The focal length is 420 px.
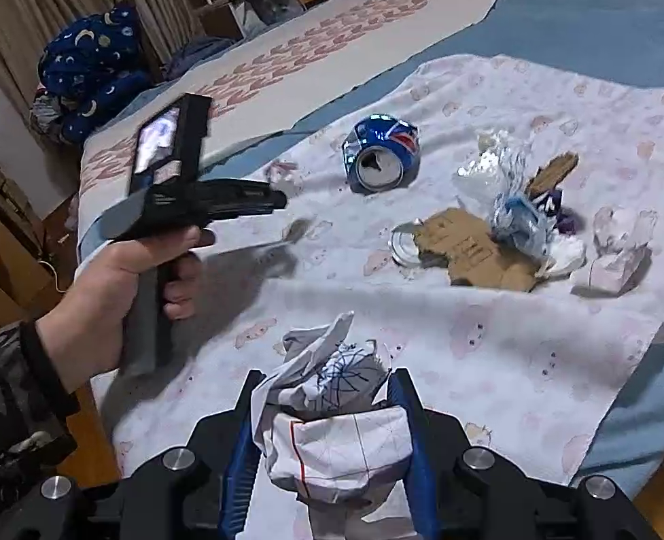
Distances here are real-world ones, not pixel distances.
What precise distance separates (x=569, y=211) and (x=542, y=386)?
0.182 metres

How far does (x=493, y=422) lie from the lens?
21.0 cm

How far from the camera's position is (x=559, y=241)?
289mm

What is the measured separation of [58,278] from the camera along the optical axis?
5.894 ft

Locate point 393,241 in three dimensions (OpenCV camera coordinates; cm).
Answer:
(5.2, -2.5, 35.4)

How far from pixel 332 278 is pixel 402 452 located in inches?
10.33

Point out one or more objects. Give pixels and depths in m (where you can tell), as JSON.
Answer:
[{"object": "blue bedsheet", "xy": [632, 23], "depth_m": 0.591}, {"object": "small white crumpled tissue", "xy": [617, 255], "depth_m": 0.241}, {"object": "crumpled paper ball", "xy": [336, 424]}]

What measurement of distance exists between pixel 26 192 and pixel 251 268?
2435mm

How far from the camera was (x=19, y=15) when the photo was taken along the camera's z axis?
1430mm

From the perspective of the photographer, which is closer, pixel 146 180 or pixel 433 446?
pixel 433 446

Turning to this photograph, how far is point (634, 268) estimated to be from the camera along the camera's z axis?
0.241 metres

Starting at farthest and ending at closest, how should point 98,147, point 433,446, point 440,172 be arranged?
1. point 98,147
2. point 440,172
3. point 433,446

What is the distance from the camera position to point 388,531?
4.15 inches

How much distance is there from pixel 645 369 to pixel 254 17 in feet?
7.089

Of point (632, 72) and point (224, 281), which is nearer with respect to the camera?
point (224, 281)

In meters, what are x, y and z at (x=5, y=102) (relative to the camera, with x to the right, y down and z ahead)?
(-1.825, -0.955, 1.671)

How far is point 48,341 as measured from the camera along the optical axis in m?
0.239

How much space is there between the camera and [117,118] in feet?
4.360
